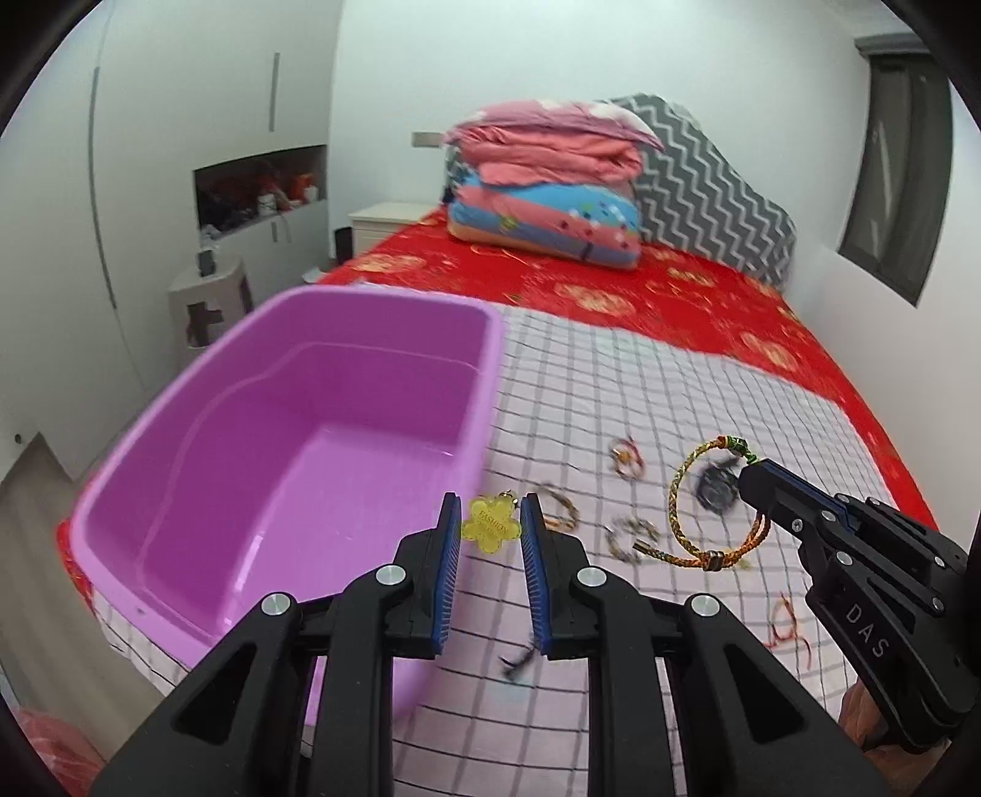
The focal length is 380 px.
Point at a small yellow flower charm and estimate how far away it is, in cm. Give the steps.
Location: (492, 524)
Endpoints: (485, 496), (494, 552)
Span in pixels = √((494 − 485)² + (552 − 496)²) = 57 px
Actual span ≈ 1.8 cm
Depth = focal length × actual span ÷ span in pixels = 380 × 1.8 ÷ 57 = 12.0 cm
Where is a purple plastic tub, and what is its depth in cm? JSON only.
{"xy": [318, 435], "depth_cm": 44.1}
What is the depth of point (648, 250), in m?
1.493
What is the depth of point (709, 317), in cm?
99.4
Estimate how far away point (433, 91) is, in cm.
146.3
